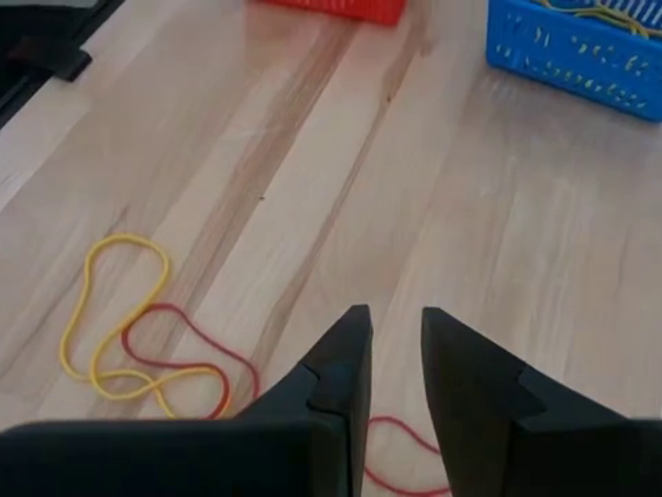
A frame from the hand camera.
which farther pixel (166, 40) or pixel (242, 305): pixel (166, 40)
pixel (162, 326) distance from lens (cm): 24
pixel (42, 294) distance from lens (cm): 25
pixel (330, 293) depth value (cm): 24
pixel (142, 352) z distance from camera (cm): 23
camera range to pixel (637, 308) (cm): 23
